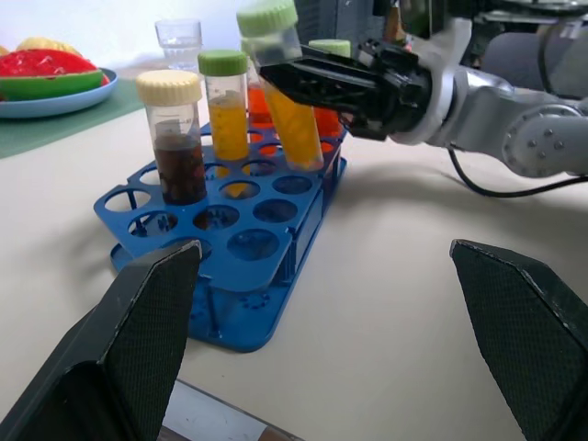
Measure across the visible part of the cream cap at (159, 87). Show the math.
True span ~ 3.2 cm
Edges: (137, 89), (199, 86)
Span in pixels = sqrt((199 - 137)**2 + (89 - 86)**2) = 62 px
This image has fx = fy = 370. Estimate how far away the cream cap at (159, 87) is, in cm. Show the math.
Depth = focal length * true span / span in pixels = 370 * 3.2 / 62 = 19.1 cm
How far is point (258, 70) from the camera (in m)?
0.226
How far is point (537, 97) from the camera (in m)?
0.263
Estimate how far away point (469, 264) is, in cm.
9.2
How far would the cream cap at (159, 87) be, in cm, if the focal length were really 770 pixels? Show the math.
Depth = focal length * true span / span in pixels = 770 * 3.2 / 62 = 39.7 cm
